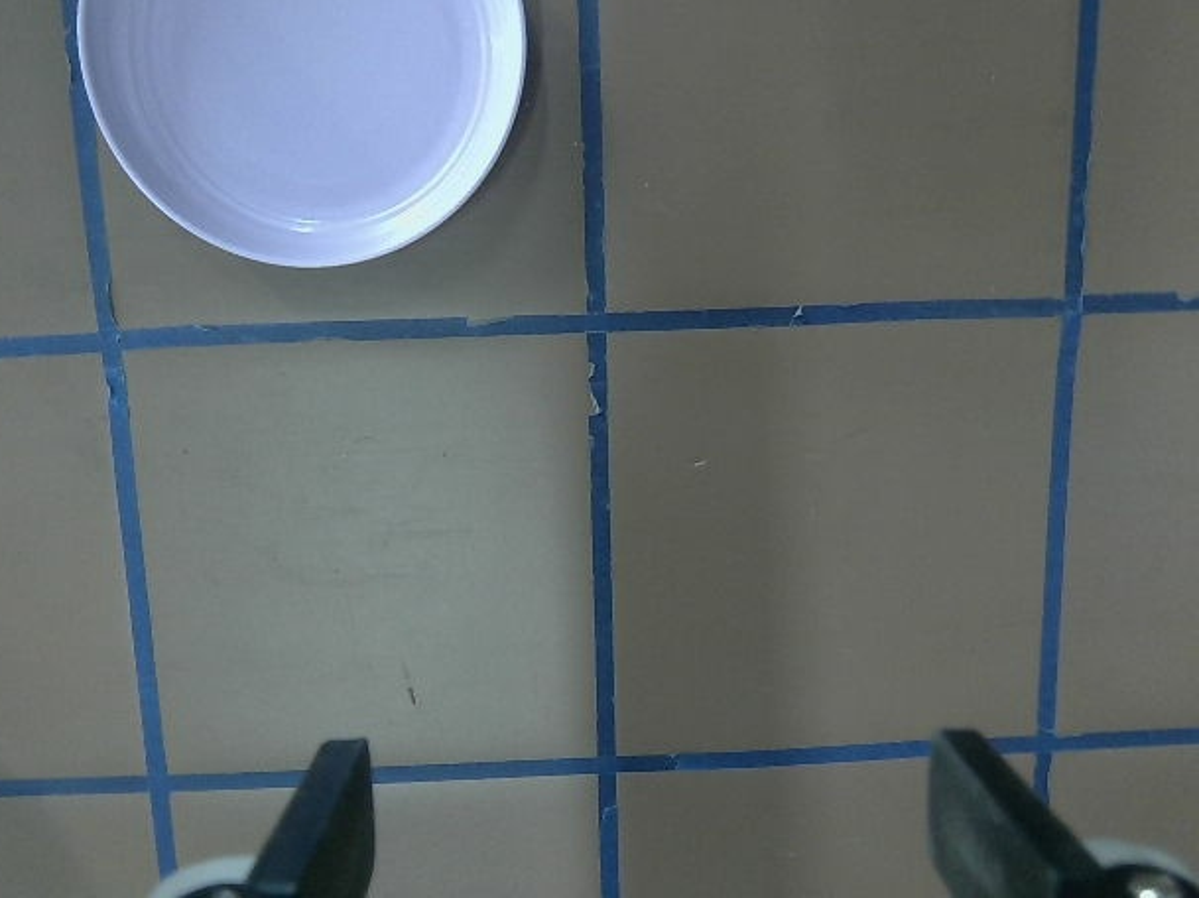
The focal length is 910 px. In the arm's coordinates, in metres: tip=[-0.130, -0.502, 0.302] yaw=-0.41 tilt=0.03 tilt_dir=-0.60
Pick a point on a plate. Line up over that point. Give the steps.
Plate: pixel (308, 105)
Where the gripper would land: (582, 468)
Gap right in the picture ≈ -0.127 m
Gap up in the picture ≈ 0.181 m
Picture right, in the arm's axes = (cos(yaw), sin(yaw)) = (cos(-0.41), sin(-0.41)) = (0.917, -0.399)
Picture up, in the arm's axes = (-sin(yaw), cos(yaw)) = (0.399, 0.917)
Move = gap right · picture right + gap up · picture up = -0.127 · (0.917, -0.399) + 0.181 · (0.399, 0.917) = (-0.044, 0.217) m
Goal = tip + move = (-0.130, -0.502) + (-0.044, 0.217) = (-0.174, -0.285) m
Length of the move = √((-0.044)² + 0.217²) = 0.221 m
Lined up before moving (within 0.02 m)? 0.221 ≥ 0.02, so no
